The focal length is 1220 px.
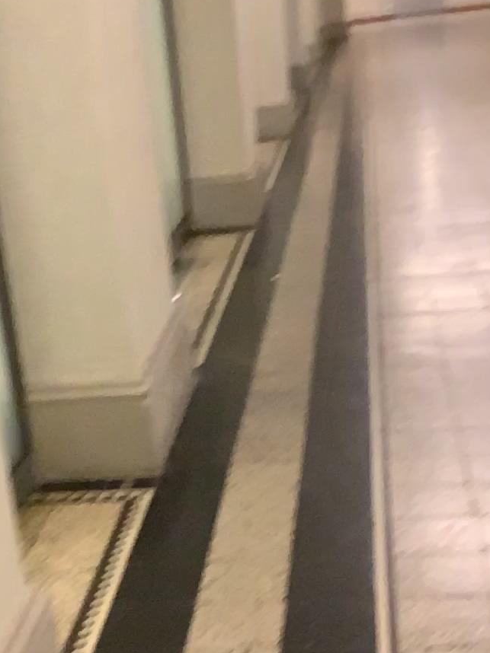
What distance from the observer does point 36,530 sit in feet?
10.4

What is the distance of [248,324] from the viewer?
4900 mm

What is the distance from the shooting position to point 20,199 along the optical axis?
10.6 ft

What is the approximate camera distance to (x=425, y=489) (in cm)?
327

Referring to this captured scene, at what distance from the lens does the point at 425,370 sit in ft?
13.7

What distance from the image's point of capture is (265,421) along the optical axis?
153 inches

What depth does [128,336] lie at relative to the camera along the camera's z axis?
3638 mm

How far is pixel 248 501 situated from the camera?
10.8 feet

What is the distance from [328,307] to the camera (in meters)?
5.01
